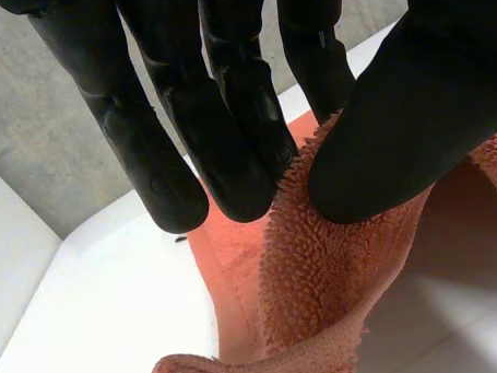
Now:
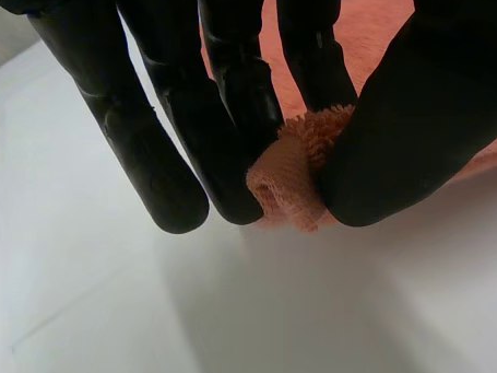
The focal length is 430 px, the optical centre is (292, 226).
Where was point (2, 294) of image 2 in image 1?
out of view
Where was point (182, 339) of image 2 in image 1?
out of view
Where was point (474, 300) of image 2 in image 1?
out of view
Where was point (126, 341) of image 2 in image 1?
out of view
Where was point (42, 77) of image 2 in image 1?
[123, 225]
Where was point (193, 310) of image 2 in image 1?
out of view
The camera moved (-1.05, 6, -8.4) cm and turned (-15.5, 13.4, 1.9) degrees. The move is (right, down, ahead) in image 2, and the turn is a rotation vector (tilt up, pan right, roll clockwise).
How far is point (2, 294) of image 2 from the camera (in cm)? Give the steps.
Match in image 1: out of view, so can't triangulate
Depth by eye ~ 29.1 cm
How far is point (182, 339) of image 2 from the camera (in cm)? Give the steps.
Match in image 1: out of view, so can't triangulate
Depth by eye ~ 21.1 cm
